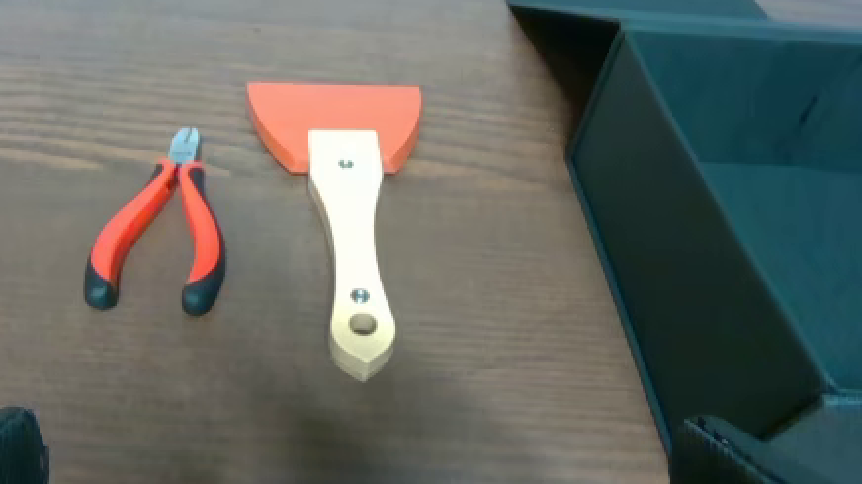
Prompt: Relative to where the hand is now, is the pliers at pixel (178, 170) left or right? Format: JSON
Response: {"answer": "left"}

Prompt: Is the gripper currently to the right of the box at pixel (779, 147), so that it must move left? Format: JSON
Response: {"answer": false}

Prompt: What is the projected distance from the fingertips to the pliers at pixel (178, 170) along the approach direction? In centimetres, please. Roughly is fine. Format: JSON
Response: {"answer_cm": 21}

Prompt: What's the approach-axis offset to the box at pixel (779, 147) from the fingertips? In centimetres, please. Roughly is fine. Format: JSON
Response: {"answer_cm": 25}

